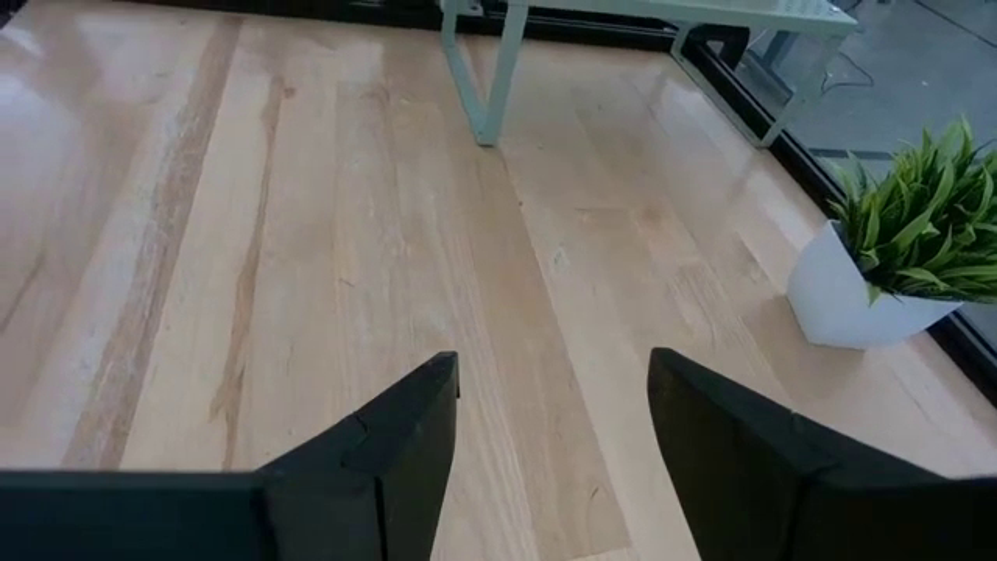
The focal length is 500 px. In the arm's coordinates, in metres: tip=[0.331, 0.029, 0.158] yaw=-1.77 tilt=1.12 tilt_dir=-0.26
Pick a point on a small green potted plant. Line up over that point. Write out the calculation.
Small green potted plant: pixel (904, 251)
Where the gripper would land: below the image
Error right in the image ~ 0.229 m
Error up in the image ~ 0.145 m
Image right, in the arm's axes = (cos(yaw), sin(yaw)) = (cos(-1.77), sin(-1.77)) = (-0.198, -0.980)
Image up, in the arm's axes = (-sin(yaw), cos(yaw)) = (0.980, -0.198)
Move = error right * image right + error up * image up = 0.229 * (-0.198, -0.980) + 0.145 * (0.980, -0.198) = (0.097, -0.253) m
New position = tip + move = (0.331, 0.029) + (0.097, -0.253) = (0.428, -0.224) m
Distance to move = sqrt(0.097**2 + (-0.253)**2) = 0.271 m
Lined up to begin with (within 0.02 m)? 0.271 >= 0.02, so no
